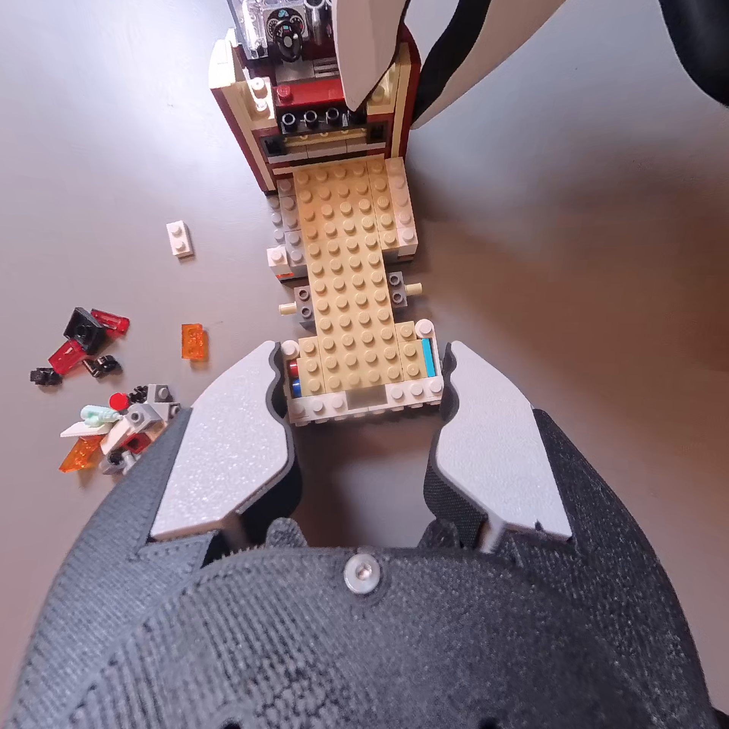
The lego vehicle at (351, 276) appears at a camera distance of 0.129 metres.
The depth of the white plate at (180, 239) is 0.147 metres.
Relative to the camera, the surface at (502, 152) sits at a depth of 0.154 metres.
